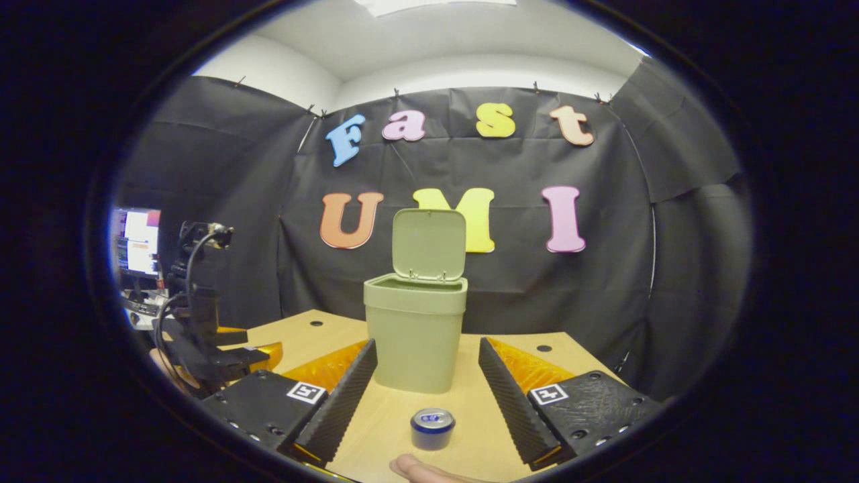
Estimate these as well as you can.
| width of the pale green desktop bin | 19.3cm. |
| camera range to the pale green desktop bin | 37.3cm. |
